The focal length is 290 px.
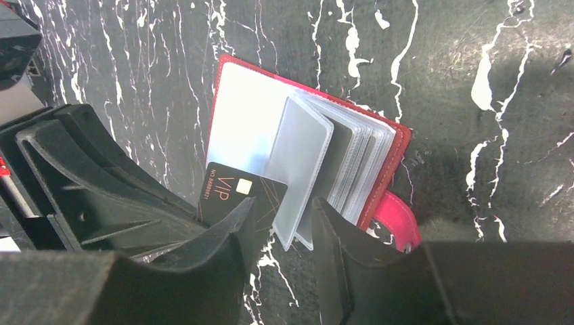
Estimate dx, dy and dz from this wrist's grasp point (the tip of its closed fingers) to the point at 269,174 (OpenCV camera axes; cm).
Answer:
(-0.5, -1.1, 7.0)

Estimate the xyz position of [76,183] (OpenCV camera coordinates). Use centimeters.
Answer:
(-12.6, 1.1, 17.4)

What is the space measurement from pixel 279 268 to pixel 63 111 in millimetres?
197

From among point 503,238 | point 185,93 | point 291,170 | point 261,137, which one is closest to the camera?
point 503,238

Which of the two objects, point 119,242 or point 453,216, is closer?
point 453,216

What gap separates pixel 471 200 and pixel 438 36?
0.09m

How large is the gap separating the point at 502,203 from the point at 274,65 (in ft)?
0.54

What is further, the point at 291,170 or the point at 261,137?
the point at 261,137

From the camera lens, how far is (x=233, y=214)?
0.387 ft

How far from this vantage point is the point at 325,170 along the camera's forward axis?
0.19m

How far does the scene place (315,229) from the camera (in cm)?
12.8

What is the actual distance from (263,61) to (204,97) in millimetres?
75

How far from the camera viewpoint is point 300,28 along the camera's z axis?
19.4 cm

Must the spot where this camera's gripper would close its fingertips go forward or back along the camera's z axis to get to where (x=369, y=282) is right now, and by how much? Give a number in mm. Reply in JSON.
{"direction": "back", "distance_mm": 101}

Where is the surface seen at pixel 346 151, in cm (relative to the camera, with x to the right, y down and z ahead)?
(3.5, -0.8, 17.4)

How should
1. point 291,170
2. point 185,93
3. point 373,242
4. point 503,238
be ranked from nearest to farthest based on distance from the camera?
point 373,242
point 503,238
point 291,170
point 185,93

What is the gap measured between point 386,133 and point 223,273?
0.12 meters

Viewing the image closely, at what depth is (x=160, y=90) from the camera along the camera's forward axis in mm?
302

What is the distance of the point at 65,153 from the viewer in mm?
165

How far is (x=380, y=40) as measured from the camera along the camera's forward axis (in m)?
0.17

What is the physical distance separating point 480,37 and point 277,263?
8.43 inches

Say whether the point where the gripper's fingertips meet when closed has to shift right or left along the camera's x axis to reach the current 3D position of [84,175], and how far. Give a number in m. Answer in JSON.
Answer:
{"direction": "left", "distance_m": 0.111}

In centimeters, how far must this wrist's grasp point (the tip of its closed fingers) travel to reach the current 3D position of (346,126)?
6.1

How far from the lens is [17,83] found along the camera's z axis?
6.90 inches

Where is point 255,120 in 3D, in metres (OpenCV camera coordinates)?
(-0.024, -0.033, 0.219)

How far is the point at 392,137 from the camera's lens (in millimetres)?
168
